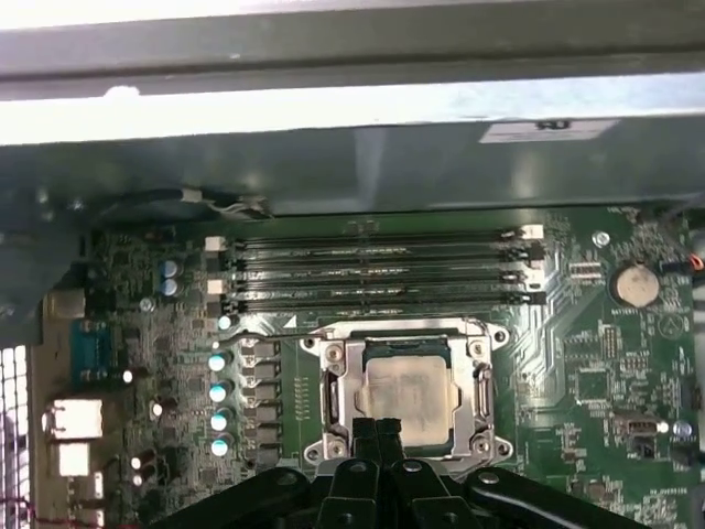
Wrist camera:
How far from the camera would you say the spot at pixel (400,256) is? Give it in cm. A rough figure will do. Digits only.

22

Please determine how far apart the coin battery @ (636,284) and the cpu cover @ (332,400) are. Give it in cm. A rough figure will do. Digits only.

16

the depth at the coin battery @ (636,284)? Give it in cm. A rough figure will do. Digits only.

21

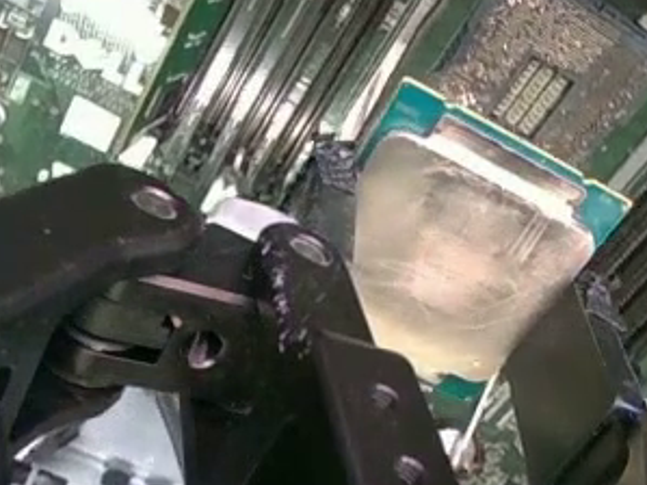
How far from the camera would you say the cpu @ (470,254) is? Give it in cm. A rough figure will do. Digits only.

14

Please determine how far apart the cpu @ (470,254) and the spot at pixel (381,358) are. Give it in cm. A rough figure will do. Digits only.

6

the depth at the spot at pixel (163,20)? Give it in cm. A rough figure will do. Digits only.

22

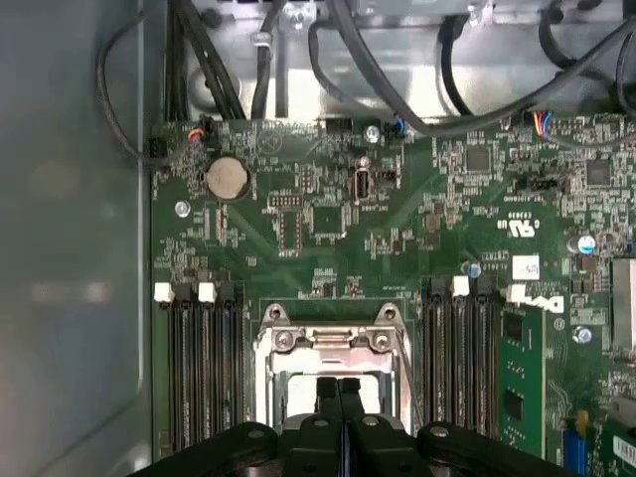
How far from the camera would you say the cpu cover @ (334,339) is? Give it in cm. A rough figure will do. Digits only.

19

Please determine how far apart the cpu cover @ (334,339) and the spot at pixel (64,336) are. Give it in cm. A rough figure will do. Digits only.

11

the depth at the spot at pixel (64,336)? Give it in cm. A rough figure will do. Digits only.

14

